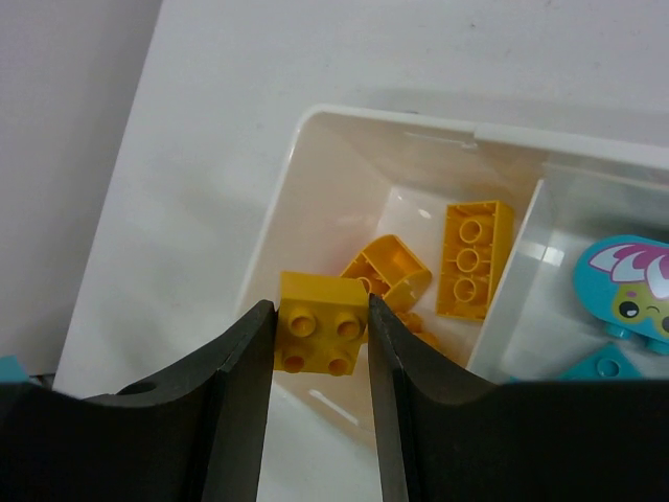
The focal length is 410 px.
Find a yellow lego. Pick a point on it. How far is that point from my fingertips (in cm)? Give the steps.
Where the fingertips would meet: at (321, 307), depth: about 14.9 cm
Yellow lego: at (321, 324), depth: about 13.8 cm
Forward = object depth - fingertip depth = 13.8 - 14.9 = -1.1 cm
Right of the fingertips: about 0.0 cm
Down from the fingertips: about 0.4 cm
Straight-line distance = sqrt(forward^2 + right^2 + down^2) = sqrt((-1.1)^2 + 0.0^2 + 0.4^2) = 1.2 cm
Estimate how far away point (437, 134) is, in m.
0.18
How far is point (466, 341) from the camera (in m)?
0.24
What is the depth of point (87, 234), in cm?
58.8
